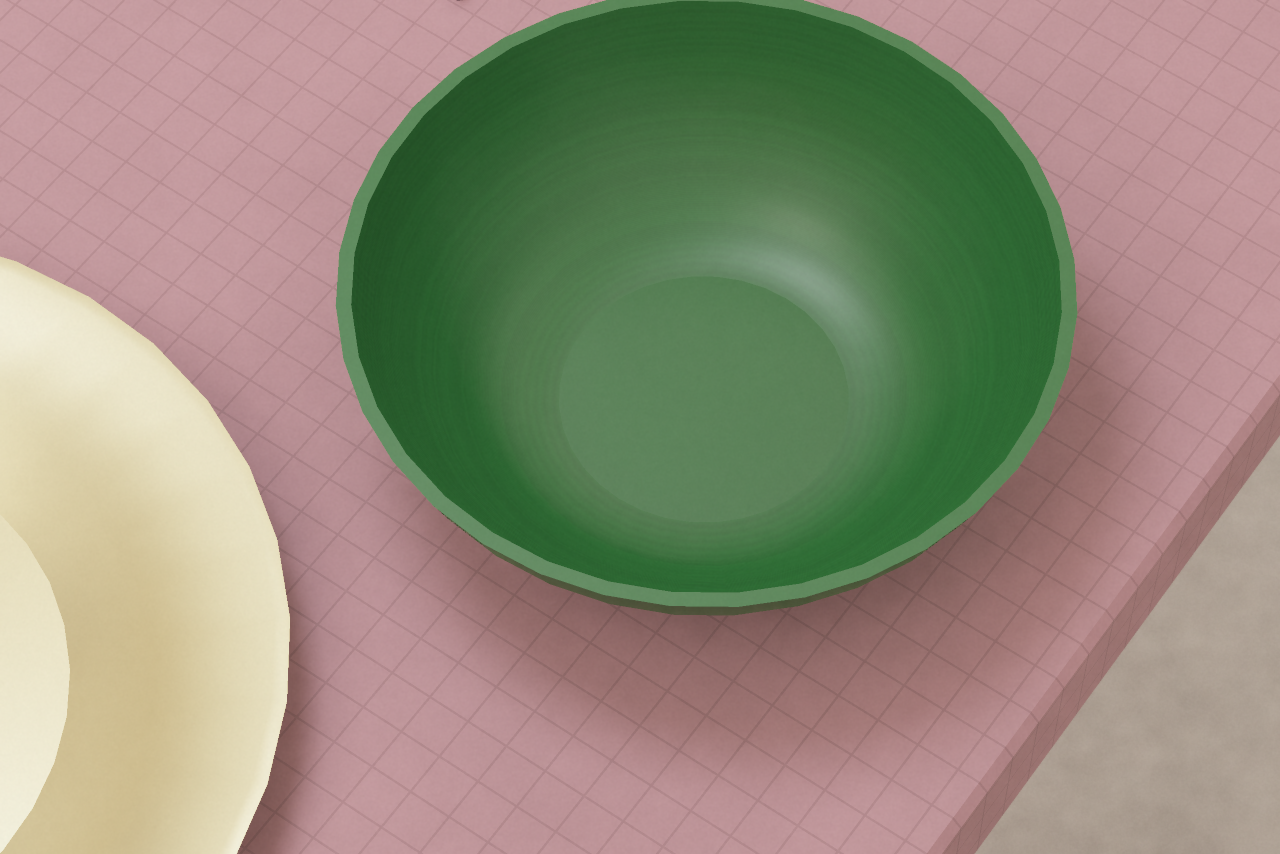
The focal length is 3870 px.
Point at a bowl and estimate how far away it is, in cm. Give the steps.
Location: (706, 301)
Endpoints: (336, 308), (1076, 308)
Size in the image = 1076 - 336 = 740 px
True size ≈ 14.3 cm
Depth = focal length × true size / size in the image = 3870 × 14.3 / 740 = 74.8 cm
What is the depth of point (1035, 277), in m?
0.76
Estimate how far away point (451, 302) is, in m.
0.78
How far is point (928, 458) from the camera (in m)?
0.77
